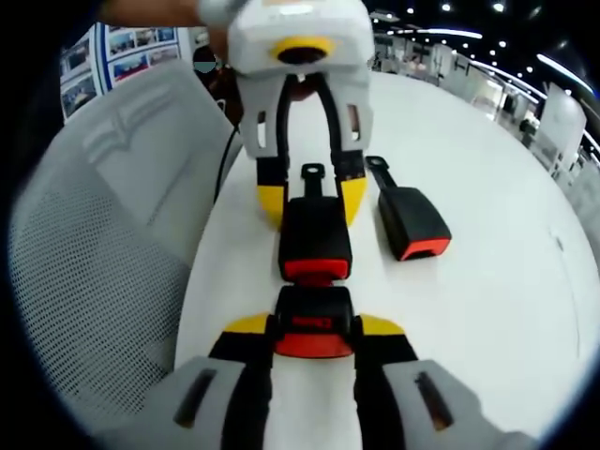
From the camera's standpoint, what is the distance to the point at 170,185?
0.170 meters

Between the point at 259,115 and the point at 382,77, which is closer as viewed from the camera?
the point at 259,115

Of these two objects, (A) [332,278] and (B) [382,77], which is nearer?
(A) [332,278]

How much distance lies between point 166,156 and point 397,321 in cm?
26.8

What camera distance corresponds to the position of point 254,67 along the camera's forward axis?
0.083 m

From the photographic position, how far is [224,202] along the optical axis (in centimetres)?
20.5

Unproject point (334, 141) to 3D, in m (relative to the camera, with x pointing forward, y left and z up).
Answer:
(0.134, -0.020, 0.065)

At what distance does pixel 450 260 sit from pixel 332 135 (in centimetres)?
15.3

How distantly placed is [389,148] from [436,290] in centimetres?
22.2

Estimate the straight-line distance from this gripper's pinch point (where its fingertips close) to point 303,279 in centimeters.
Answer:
2.9

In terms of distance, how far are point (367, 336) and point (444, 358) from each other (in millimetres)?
90

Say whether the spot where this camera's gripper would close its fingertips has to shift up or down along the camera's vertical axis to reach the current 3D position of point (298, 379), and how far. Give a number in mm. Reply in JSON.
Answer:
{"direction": "down", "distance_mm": 36}

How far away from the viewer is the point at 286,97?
0.392 ft

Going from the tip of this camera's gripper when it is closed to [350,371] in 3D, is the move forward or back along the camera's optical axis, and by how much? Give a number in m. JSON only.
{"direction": "back", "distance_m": 0.022}

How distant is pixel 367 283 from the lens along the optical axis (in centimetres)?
14.3

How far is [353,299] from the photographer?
0.447 feet

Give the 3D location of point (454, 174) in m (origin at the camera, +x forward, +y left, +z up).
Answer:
(0.232, -0.225, 0.083)

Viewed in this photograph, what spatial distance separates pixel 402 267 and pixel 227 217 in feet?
0.564

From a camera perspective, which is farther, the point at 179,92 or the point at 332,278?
the point at 179,92

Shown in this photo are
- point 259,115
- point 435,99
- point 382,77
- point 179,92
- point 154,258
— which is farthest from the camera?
point 382,77

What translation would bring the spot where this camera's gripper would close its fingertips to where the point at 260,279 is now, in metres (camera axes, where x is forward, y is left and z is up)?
(0.023, 0.041, 0.022)

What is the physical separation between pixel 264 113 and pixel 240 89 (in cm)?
2.6

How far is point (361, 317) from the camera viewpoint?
0.331ft

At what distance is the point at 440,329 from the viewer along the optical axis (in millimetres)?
113

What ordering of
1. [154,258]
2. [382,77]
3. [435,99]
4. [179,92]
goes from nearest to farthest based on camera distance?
[154,258] < [179,92] < [435,99] < [382,77]

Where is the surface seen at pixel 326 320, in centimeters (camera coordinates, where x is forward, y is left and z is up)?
(10.5, -1.1, -5.2)

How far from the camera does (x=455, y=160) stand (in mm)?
260
